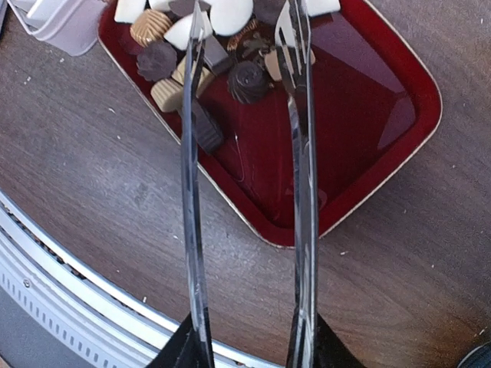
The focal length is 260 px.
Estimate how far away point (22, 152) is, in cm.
19.2
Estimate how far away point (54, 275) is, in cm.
20.1
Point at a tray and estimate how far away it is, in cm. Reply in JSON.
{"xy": [368, 115], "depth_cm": 16.9}
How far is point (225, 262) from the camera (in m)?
0.187
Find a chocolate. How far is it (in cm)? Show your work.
Pixel: (247, 80)
Edges: (232, 67), (262, 97)
Size in pixels = √((262 - 232)² + (97 - 67)²) = 42 px
True size ≈ 2.7 cm
Depth = focal length × true size / size in pixels = 260 × 2.7 / 42 = 16.7 cm
